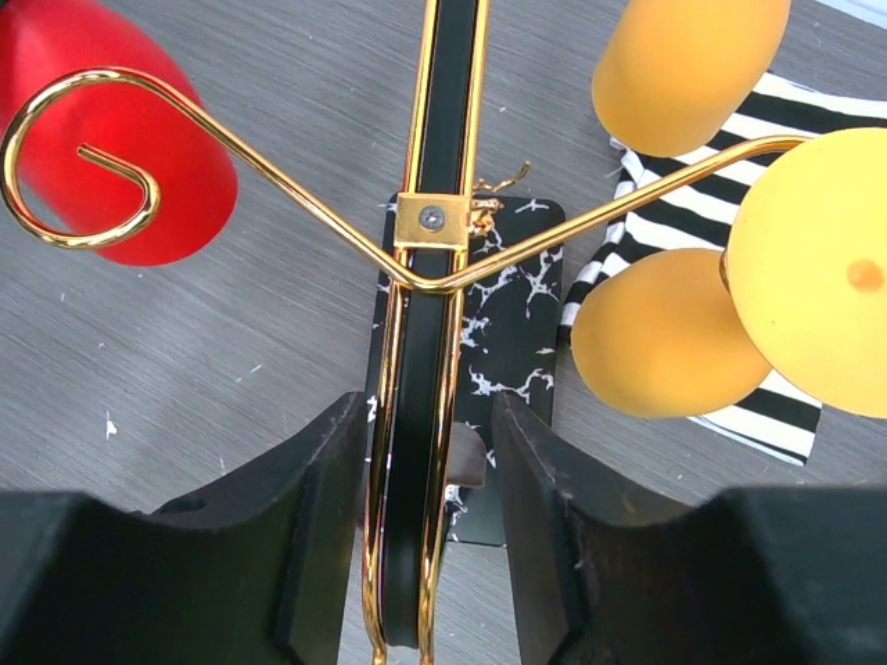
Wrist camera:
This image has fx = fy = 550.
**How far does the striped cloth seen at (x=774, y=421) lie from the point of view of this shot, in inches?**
15.6

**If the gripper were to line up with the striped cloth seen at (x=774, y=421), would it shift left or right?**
right

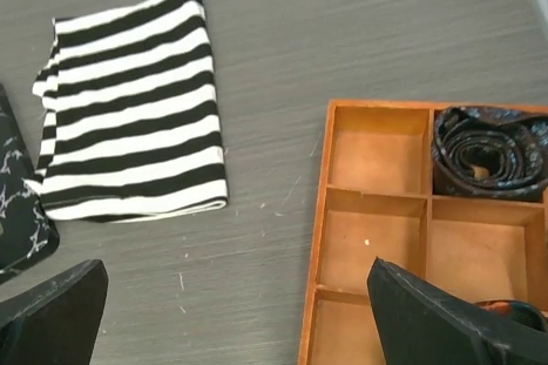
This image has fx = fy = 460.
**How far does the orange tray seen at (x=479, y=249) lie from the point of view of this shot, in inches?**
15.2

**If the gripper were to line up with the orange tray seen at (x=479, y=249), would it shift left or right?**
right

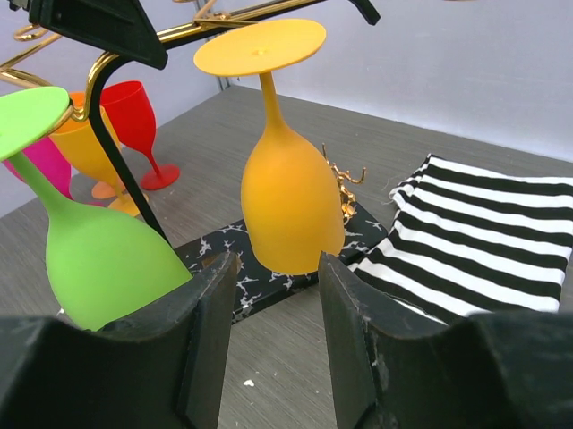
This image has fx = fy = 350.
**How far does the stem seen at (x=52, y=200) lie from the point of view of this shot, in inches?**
7.7

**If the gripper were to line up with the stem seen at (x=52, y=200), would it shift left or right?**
left

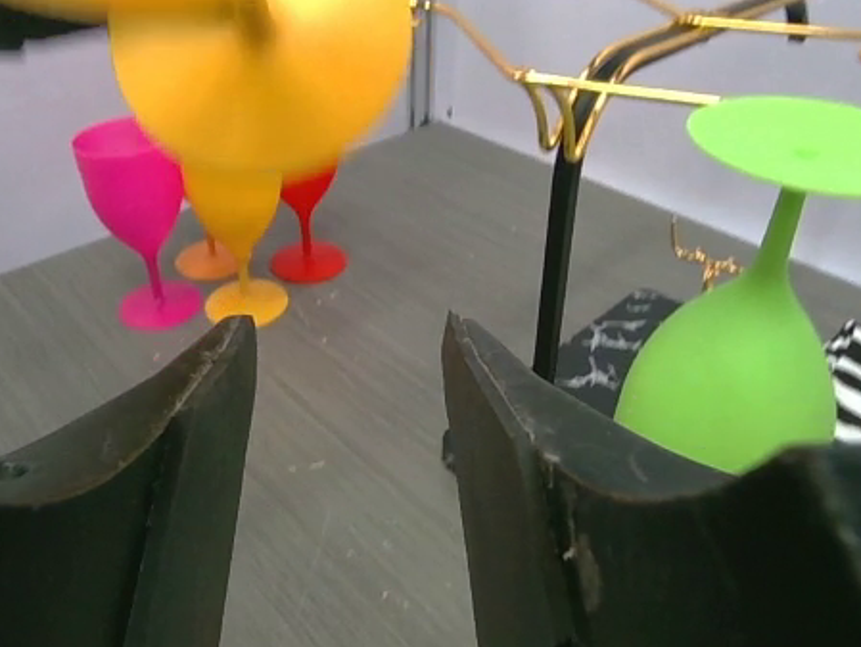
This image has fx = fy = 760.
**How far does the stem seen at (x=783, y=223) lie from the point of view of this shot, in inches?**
10.0

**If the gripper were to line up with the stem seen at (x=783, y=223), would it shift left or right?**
right

